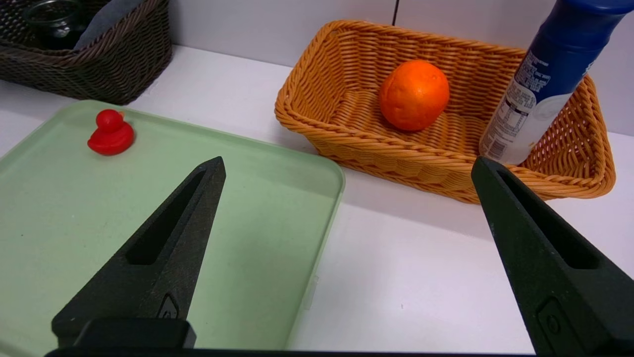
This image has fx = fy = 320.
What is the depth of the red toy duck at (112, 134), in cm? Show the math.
Physical size ~ 5.4 cm
Edges: (105, 155), (121, 111)
Size in the image = sqrt((121 - 105)**2 + (155 - 111)**2) = 47 px
Distance = focal length * physical size / size in the image = 320 * 5.4 / 47 = 36.8 cm
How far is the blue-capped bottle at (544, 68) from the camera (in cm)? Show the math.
Physical size ~ 4.7 cm
Edges: (526, 55), (574, 89)
Size in the image = sqrt((574 - 526)**2 + (89 - 55)**2) = 59 px
Distance = focal length * physical size / size in the image = 320 * 4.7 / 59 = 25.5 cm
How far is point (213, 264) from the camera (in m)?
0.298
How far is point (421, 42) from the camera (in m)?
0.379
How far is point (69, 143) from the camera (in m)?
0.387
